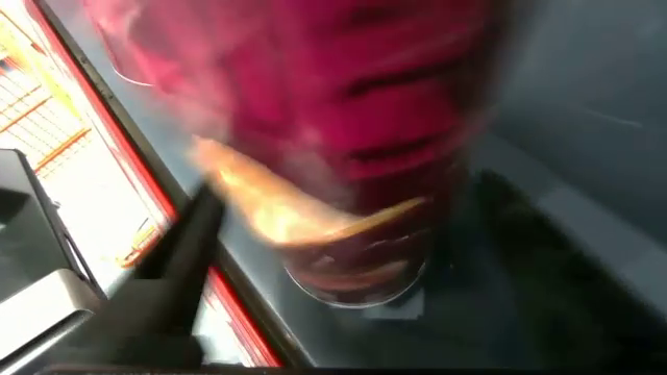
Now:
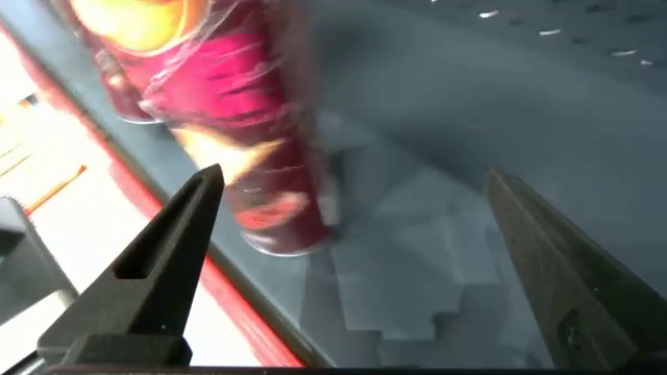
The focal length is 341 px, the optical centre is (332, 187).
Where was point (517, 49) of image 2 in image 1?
out of view
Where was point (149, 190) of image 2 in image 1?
[157, 177]
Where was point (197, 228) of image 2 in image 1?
on the gripper
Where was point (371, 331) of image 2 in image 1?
out of view
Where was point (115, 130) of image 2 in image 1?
[117, 88]
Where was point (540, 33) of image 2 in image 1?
out of view
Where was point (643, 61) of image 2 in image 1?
out of view
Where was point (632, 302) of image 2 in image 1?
on the gripper
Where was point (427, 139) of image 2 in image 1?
[562, 136]
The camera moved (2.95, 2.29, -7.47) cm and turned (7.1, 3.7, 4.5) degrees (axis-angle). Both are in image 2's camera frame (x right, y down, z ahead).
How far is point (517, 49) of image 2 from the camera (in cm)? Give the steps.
In image 1: out of view, so can't triangulate
Depth ≈ 28.4 cm
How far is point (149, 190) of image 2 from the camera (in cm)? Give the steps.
In image 1: (157, 177)
Lens distortion: small
Corrected for the turn = (157, 177) rotated by (-7.1, -3.7, -4.5) degrees = (128, 235)
Disparity in y = 235 - 190 = 45 px
Pixels from centre = 235 - 187 = 48 px
Depth = (focal length · move down - pixels from centre · move ahead) / disparity = (341 · 2.29 - 48 · (-7.47)) / 45 = (780.89 - (-358.56)) / 45 = 1139.45 / 45 = 25.3 cm
